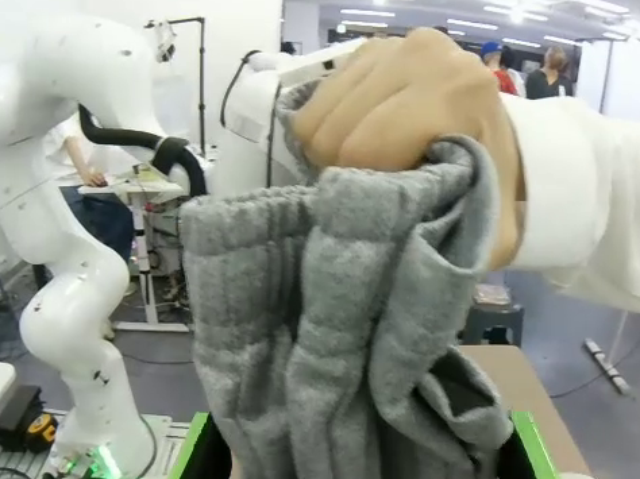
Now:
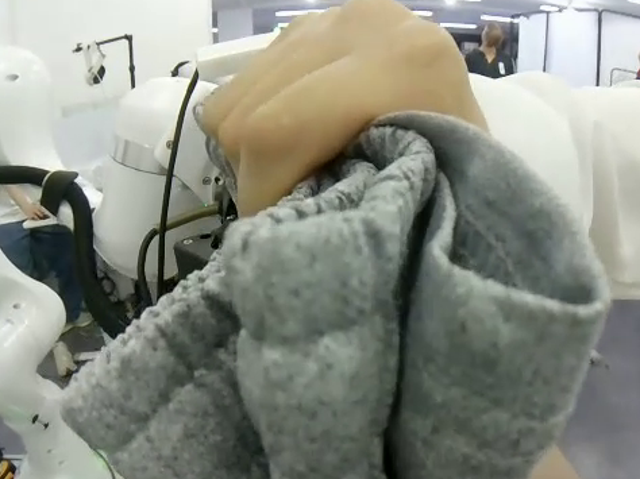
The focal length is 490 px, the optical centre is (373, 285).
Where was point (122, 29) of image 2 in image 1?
[192, 11]
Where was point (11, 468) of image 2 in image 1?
[53, 422]
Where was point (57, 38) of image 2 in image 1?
[126, 12]
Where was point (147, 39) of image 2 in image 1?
[218, 22]
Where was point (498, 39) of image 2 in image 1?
[561, 62]
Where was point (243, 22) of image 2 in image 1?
[309, 16]
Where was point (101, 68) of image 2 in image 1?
[171, 46]
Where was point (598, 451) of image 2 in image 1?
[615, 478]
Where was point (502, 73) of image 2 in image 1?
[562, 96]
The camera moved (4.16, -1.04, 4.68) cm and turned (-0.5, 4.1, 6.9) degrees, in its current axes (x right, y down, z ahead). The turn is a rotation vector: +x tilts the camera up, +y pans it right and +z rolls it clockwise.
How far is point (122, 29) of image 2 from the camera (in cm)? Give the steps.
Same point in image 1: (192, 11)
Lens distortion: too large to triangulate
Estimated depth ≈ 322.5 cm
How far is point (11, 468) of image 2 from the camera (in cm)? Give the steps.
Same point in image 1: (53, 422)
Lens distortion: too large to triangulate
Estimated depth ≈ 71.1 cm
